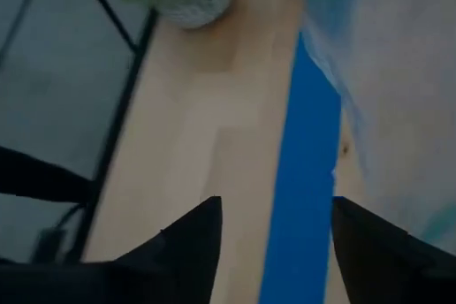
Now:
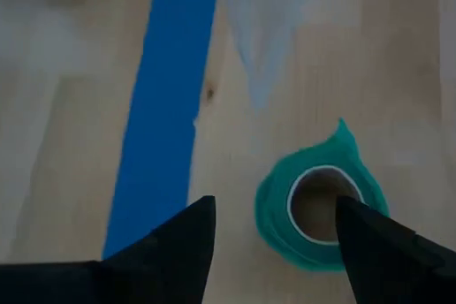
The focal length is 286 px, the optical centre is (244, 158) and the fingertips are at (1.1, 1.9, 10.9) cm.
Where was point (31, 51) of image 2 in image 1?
[191, 108]
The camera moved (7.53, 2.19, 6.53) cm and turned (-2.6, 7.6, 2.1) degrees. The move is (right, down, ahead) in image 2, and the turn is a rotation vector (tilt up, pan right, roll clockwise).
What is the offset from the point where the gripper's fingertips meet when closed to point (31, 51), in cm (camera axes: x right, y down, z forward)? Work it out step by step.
Match in image 1: (191, 108)
Lens distortion: small
Corrected for the turn = (191, 108) rotated by (2.6, -7.6, -2.1) degrees = (148, 95)
Shift in x = 148 - 31 = 117 px
Pixels from centre = 148 - 244 = -96 px
Depth = (focal length * move right - pixels from centre * move ahead) / shift = (286 * 7.53 - (-96) * 6.53) / 117 = (2153.58 - (-626.88)) / 117 = 2780.46 / 117 = 23.8 cm
Right of the camera ≈ -18.0 cm
Down from the camera ≈ -9.1 cm
Offset = (right, down, depth) - fingertips = (-18.0, -9.1, 23.8) - (1.1, 1.9, 10.9) = (-19.1, -11.0, 12.9) cm
Would the fingertips close on that exact spot? no
